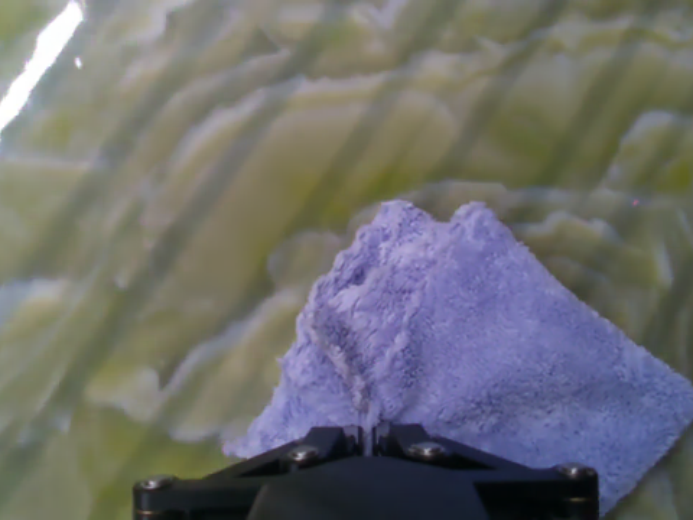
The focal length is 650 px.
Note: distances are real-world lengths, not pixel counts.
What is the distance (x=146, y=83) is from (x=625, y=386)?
224 millimetres

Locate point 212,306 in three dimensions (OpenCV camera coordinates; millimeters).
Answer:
(-56, 20, 276)

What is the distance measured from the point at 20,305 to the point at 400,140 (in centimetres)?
17.0

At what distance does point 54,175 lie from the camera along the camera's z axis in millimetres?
273

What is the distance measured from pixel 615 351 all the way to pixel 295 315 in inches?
5.04

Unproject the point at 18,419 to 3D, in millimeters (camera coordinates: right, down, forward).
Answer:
(-130, 63, 268)

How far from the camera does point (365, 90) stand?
0.936ft

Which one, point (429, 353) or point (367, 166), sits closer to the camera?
point (429, 353)

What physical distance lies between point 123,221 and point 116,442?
0.09m

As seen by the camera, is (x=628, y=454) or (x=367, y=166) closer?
(x=628, y=454)

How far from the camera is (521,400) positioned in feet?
0.75

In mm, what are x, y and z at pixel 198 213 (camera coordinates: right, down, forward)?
(-62, -20, 277)

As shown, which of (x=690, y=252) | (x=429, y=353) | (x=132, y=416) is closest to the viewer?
(x=429, y=353)

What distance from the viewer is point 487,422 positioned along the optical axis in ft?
0.74

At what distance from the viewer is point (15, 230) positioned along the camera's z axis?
271mm

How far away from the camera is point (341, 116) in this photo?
0.931ft

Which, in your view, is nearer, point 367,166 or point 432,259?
point 432,259

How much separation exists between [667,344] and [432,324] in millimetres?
133

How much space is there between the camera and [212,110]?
0.917 feet

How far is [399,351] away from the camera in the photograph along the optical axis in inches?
8.82

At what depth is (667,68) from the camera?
29.8 cm

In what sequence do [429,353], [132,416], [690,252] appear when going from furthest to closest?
[690,252]
[132,416]
[429,353]

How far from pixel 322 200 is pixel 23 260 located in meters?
0.12
